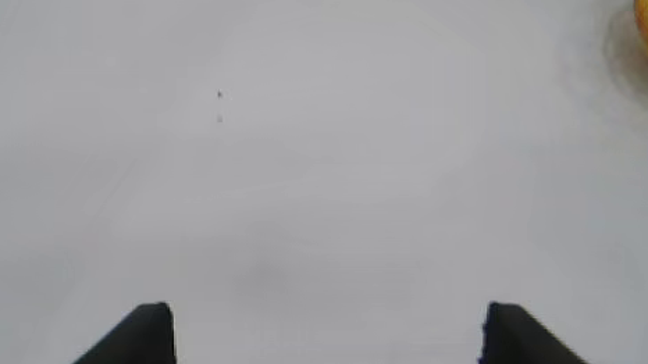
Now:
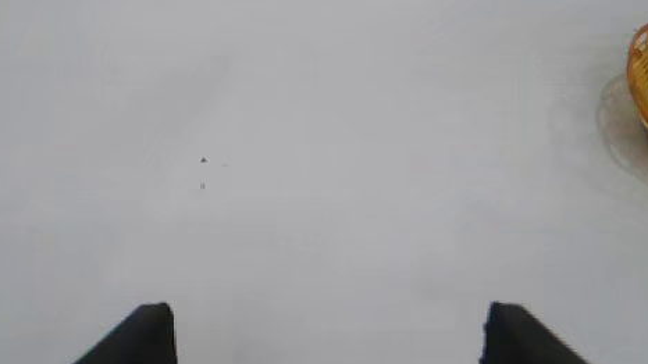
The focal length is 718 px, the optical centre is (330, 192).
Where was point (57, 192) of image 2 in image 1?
[78, 116]
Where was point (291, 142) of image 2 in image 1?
[304, 69]
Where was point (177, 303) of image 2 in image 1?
[197, 223]
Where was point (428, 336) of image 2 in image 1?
[435, 256]
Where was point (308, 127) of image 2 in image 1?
[320, 54]
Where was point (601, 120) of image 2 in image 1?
[607, 49]
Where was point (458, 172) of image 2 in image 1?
[466, 101]
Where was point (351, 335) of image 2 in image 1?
[362, 254]
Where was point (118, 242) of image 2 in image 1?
[139, 165]
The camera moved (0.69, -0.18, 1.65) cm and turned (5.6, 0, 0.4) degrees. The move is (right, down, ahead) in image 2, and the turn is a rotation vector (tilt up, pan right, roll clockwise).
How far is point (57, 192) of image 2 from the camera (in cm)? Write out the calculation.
In image 1: (78, 116)
Lens distortion: small
With the camera's turn undone = (78, 116) rotated by (-5.6, 0, -0.4) degrees = (79, 188)
Disparity in x = 79 - 57 = 22 px
Pixels from centre = 79 - 330 = -251 px
Depth = (focal length * move right - pixels from centre * move ahead) / disparity = (718 * 0.69 - (-251) * 1.65) / 22 = (495.42 - (-414.15)) / 22 = 909.57 / 22 = 41.3 cm
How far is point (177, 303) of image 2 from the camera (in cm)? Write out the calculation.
In image 1: (197, 223)
Lens distortion: small
With the camera's turn undone = (197, 223) rotated by (-5.6, 0, -0.4) degrees = (196, 295)
Disparity in x = 196 - 177 = 19 px
Pixels from centre = 196 - 330 = -134 px
Depth = (focal length * move right - pixels from centre * move ahead) / disparity = (718 * 0.69 - (-134) * 1.65) / 19 = (495.42 - (-221.1)) / 19 = 716.52 / 19 = 37.7 cm
